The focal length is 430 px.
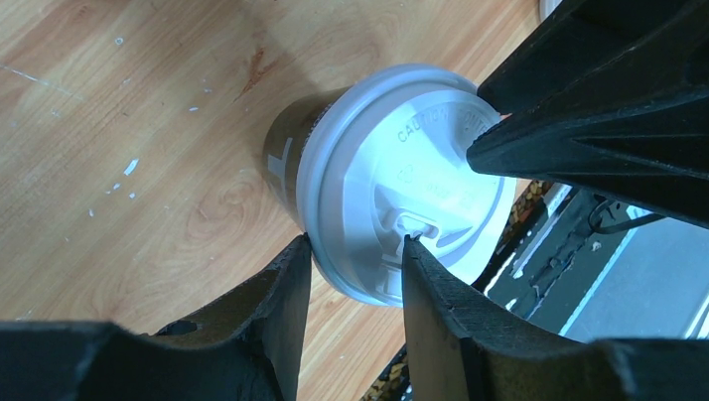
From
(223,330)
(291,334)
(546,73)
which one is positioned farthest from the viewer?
(546,73)

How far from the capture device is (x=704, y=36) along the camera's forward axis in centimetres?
7.2

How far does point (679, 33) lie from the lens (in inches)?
3.04

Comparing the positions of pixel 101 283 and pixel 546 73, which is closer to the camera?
pixel 546 73

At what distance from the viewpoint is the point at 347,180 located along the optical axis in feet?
0.428

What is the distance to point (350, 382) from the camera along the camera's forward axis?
0.290 m

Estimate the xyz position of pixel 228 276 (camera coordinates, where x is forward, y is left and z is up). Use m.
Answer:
(0.230, 0.067, -0.040)

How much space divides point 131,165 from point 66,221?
36 mm

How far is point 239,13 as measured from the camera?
20.1 cm

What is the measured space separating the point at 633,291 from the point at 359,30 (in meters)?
0.415

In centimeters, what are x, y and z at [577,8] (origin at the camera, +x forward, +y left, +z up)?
(10.9, -5.8, 5.0)

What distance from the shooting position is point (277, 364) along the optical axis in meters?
0.081

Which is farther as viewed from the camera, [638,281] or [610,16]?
[638,281]

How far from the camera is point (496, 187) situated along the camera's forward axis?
16.3 cm

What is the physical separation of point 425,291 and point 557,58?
0.082m

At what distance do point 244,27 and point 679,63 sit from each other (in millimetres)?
179

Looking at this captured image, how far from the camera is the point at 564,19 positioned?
11.3cm

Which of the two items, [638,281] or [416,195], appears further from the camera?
[638,281]

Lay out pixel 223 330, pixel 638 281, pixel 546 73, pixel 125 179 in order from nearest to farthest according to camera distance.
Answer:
pixel 223 330, pixel 546 73, pixel 125 179, pixel 638 281

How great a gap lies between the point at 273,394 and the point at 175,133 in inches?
6.12

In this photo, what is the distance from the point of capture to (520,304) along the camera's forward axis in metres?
0.364

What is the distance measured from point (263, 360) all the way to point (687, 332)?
2.200ft

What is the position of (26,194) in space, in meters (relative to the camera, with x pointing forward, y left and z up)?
(0.178, 0.136, 0.003)
